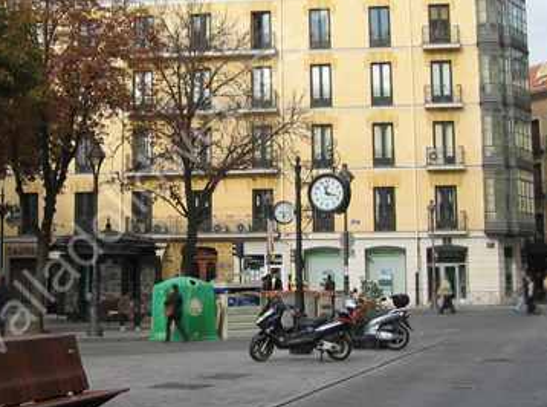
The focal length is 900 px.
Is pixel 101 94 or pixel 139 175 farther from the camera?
pixel 139 175

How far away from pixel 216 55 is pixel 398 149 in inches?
713

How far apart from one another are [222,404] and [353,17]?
139 ft

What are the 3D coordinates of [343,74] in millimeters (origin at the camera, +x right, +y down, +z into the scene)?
(4018, -7476, 51948)

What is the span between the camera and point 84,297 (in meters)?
34.0

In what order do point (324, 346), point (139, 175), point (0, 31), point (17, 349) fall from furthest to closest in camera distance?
point (139, 175), point (0, 31), point (324, 346), point (17, 349)

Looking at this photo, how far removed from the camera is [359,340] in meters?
21.6

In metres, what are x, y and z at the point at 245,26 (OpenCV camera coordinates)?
(-1.62, -10.20, 51.35)

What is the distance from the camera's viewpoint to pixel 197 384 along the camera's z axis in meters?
14.5

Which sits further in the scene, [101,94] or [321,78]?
[321,78]

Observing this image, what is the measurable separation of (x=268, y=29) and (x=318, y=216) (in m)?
11.3

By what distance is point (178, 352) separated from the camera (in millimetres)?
21014

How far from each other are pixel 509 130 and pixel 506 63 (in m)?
3.93

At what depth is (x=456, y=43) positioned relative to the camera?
51.6 meters

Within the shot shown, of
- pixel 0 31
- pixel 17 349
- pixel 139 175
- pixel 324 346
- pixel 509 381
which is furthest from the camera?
pixel 139 175

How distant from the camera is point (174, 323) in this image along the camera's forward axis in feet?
80.7

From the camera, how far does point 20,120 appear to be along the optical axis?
82.9ft

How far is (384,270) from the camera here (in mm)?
51414

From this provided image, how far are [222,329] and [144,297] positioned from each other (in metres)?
8.41

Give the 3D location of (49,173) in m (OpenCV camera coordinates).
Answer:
(-6.83, -0.90, 26.94)

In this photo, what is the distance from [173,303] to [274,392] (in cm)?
1078

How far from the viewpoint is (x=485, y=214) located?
170 feet

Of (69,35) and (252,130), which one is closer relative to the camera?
(69,35)
